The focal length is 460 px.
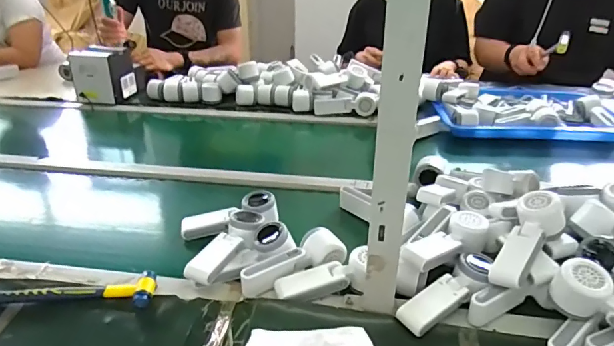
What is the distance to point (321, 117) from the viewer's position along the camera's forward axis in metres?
1.276

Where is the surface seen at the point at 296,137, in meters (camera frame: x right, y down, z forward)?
(-0.053, -0.183, 2.335)

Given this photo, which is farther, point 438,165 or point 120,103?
point 120,103

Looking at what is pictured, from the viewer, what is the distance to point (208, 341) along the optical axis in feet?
1.943

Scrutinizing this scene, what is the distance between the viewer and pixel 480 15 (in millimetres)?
1765

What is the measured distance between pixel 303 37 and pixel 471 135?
1679 mm

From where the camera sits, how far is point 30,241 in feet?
4.531

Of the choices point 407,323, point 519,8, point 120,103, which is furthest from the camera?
point 519,8

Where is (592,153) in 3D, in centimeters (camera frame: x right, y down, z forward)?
(71.7, -5.0, 116.8)

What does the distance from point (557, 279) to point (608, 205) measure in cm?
20.9

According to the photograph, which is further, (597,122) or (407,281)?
(597,122)

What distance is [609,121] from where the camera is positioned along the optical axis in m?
1.156

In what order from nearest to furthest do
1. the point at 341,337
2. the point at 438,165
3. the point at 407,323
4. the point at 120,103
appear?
the point at 341,337 < the point at 407,323 < the point at 438,165 < the point at 120,103

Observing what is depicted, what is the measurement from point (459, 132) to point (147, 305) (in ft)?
2.742

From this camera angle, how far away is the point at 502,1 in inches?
66.38

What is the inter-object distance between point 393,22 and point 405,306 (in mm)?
359

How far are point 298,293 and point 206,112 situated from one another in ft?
2.787

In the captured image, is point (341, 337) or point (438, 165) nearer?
point (341, 337)

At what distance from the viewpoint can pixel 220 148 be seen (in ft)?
6.826

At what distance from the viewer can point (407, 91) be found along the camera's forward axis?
1.557ft

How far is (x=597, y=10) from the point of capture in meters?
1.620

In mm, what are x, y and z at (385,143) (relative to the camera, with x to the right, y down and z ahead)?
(86, -32, 501)

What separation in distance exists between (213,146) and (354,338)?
1.607 m
